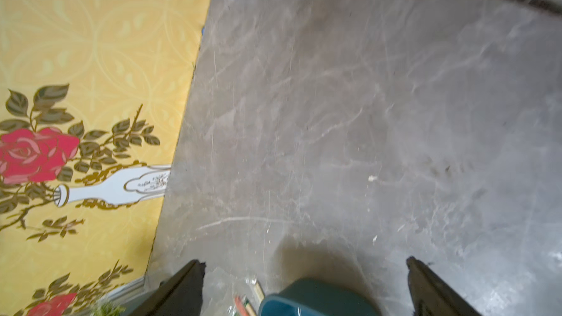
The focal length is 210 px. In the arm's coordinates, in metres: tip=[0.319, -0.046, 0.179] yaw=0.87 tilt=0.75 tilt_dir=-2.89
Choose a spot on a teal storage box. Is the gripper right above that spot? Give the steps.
Teal storage box: pixel (316, 309)
Going straight down, the gripper lands at: (394, 191)
Gap right in the picture ≈ -0.063 m
Gap up in the picture ≈ -0.119 m
Picture right, in the arm's axes = (cos(yaw), sin(yaw)) = (cos(0.87), sin(0.87)) = (0.645, 0.764)
Picture up, in the arm's axes = (-sin(yaw), cos(yaw)) = (-0.764, 0.645)
Move = gap right * picture right + gap up * picture up = -0.063 * (0.645, 0.764) + (-0.119) * (-0.764, 0.645) = (0.050, -0.125) m
New position = tip + move = (0.319, -0.046) + (0.050, -0.125) = (0.369, -0.171) m
Distance to move = sqrt(0.050^2 + (-0.125)^2) = 0.135 m
Lined up (within 0.02 m)? 0.135 >= 0.02, so no
